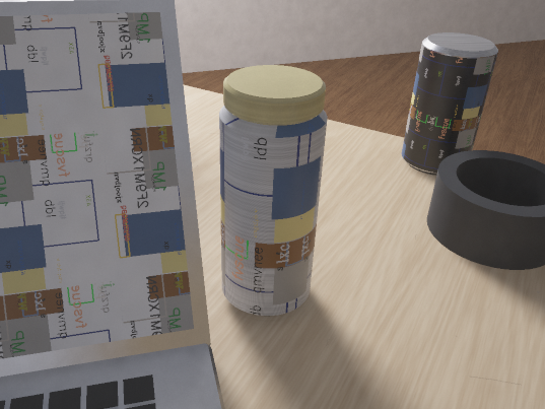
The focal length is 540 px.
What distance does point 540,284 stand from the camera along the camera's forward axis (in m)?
0.399

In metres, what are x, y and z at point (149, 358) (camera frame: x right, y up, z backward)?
(-0.070, -0.088, -0.310)

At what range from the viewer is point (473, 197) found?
1.332 ft

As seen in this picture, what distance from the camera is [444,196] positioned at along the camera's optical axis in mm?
423

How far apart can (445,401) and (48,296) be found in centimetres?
23.0

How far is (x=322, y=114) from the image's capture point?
0.999 feet

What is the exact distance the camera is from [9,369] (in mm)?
296

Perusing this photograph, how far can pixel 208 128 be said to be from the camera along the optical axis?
1.980 ft

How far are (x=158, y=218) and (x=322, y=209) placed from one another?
19.2 centimetres

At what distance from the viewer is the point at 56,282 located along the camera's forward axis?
0.301 meters

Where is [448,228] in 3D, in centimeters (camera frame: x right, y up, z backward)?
(13.7, -1.9, -42.6)

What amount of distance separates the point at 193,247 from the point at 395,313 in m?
0.146

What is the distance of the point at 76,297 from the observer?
304 mm

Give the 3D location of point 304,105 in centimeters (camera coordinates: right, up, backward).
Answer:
(1.7, 5.1, -28.2)

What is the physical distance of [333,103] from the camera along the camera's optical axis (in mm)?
2867

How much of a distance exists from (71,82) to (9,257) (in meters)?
0.102
